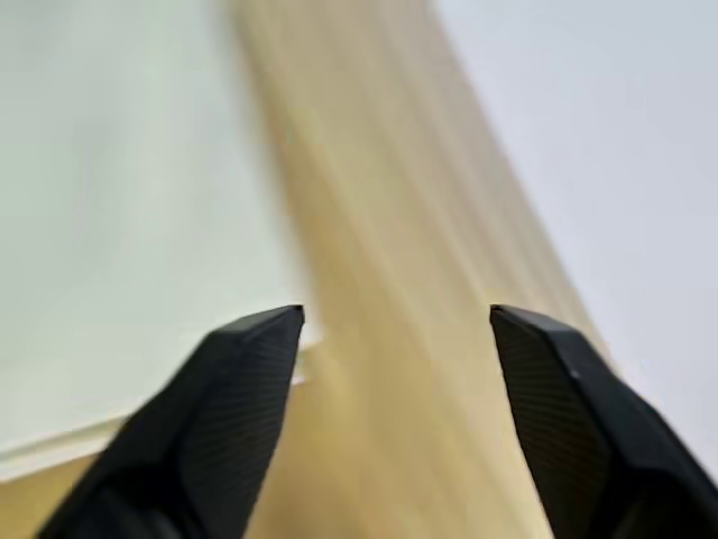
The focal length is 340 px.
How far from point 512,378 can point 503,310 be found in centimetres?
1.8

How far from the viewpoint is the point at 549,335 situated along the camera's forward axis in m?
0.068

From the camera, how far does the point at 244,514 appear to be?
70 mm

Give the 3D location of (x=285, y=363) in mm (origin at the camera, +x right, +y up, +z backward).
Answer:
(-21, -19, -86)

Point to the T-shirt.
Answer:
[123,203]

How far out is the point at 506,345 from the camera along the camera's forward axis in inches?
3.42

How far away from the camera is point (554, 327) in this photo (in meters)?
0.072

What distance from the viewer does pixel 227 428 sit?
62 mm

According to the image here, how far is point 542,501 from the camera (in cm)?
7.1

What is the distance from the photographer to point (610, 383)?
6.0cm

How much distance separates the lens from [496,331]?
0.094 m

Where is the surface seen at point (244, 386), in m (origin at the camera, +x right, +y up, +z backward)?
(-0.024, -0.019, -0.066)
